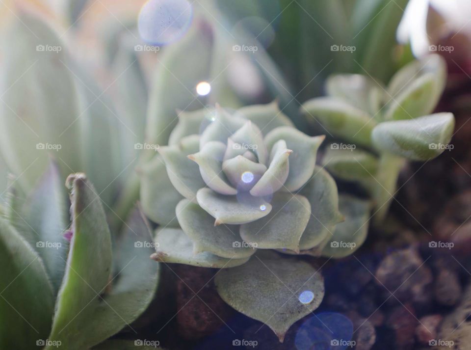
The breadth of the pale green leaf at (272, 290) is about 29 mm.
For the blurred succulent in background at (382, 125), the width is 43 mm.
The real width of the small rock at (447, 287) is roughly 8 mm.
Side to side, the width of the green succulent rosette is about 52 mm.
